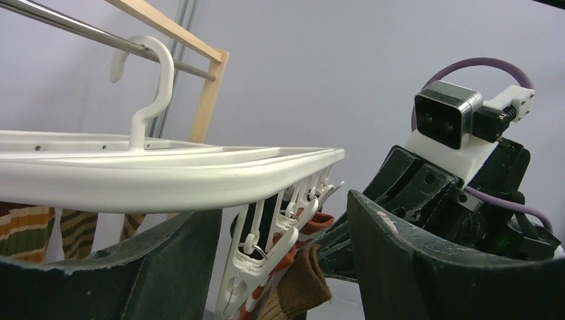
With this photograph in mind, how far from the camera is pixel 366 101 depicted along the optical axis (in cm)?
67.1

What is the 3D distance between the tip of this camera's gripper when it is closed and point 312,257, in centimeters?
5.7

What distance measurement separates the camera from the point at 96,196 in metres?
0.082

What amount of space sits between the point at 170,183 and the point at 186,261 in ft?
0.100

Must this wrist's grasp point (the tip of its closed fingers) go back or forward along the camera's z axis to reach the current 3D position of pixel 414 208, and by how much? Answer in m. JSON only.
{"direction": "forward", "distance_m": 0.059}

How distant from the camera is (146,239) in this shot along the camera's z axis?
0.087m

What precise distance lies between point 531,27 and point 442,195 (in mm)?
653

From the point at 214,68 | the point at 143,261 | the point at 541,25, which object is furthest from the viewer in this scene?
the point at 541,25

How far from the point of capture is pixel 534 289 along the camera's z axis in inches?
1.60

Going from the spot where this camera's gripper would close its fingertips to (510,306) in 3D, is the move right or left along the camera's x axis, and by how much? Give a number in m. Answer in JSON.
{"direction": "right", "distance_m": 0.037}

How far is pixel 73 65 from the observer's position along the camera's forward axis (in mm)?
489

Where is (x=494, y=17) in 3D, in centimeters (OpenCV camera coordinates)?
(45.0, -31.1, 61.7)

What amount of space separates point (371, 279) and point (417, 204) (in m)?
0.122

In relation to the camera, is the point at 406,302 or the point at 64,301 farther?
the point at 406,302

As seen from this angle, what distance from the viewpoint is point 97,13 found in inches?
19.86

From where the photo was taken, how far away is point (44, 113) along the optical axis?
465 millimetres

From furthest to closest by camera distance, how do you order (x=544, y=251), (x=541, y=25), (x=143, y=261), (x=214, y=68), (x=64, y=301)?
(x=541, y=25), (x=214, y=68), (x=544, y=251), (x=143, y=261), (x=64, y=301)

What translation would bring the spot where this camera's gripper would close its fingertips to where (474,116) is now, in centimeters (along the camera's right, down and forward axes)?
(13.6, -5.0, 5.5)

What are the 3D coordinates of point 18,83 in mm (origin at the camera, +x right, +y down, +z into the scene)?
(-390, -113, 415)

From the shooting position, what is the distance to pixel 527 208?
27.2 centimetres

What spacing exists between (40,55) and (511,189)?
644 mm

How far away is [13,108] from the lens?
1.361 ft

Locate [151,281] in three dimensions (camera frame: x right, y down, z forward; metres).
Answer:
(-0.034, 0.030, 0.072)

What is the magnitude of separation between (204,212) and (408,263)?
0.077m

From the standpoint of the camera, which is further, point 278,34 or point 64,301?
point 278,34

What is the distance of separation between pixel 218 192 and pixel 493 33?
30.18 inches

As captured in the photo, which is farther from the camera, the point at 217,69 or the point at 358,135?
the point at 358,135
